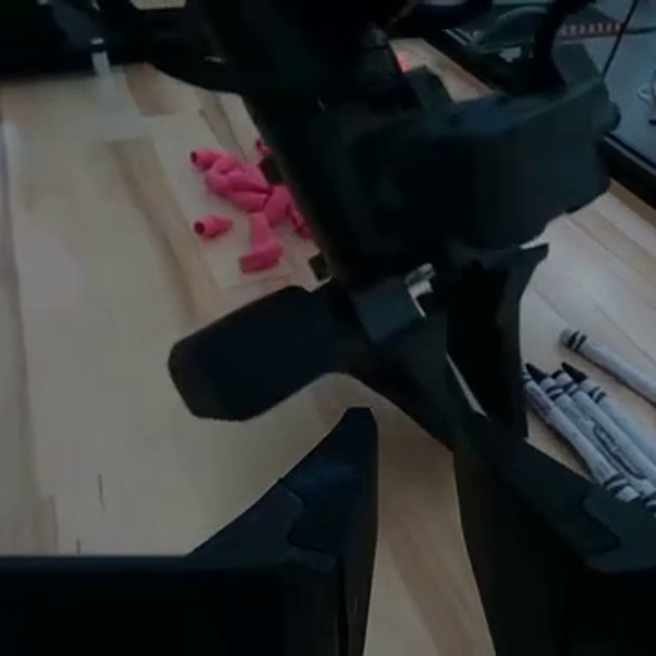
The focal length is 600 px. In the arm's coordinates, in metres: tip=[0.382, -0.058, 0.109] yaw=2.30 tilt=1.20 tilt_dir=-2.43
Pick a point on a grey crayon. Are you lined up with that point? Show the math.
Grey crayon: pixel (653, 390)
Going straight down, the gripper lands: below the image
Gap right in the image: about 0.128 m
Gap up in the image: about 0.116 m
Image right, in the arm's axes = (cos(yaw), sin(yaw)) = (cos(2.30), sin(2.30)) = (-0.666, 0.746)
Image up, in the arm's axes = (-sin(yaw), cos(yaw)) = (-0.746, -0.666)
Move = gap right * image right + gap up * image up = 0.128 * (-0.666, 0.746) + 0.116 * (-0.746, -0.666) = (-0.172, 0.018) m
Target = tip + move = (0.382, -0.058) + (-0.172, 0.018) = (0.210, -0.040) m
Length of the move = sqrt((-0.172)^2 + 0.018^2) = 0.173 m
Lined up (within 0.02 m)? 0.173 >= 0.02, so no
